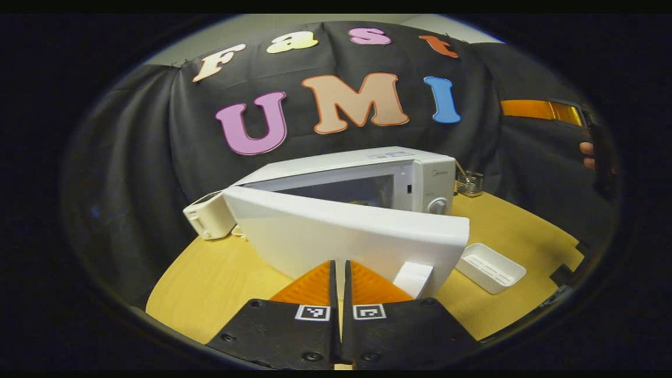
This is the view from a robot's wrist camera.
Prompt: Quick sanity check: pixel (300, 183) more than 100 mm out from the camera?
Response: yep

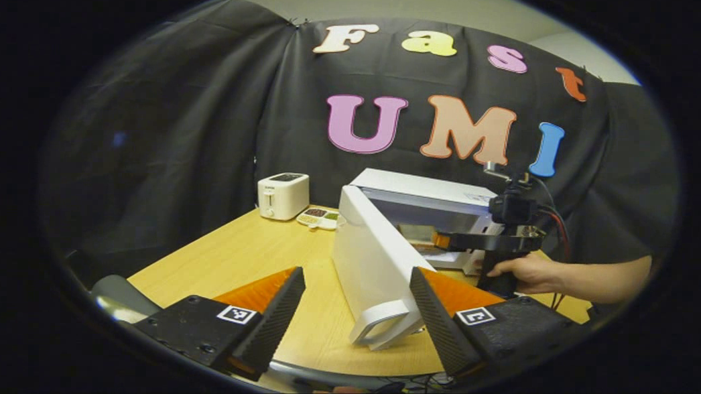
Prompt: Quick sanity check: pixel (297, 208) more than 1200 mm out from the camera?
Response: nope

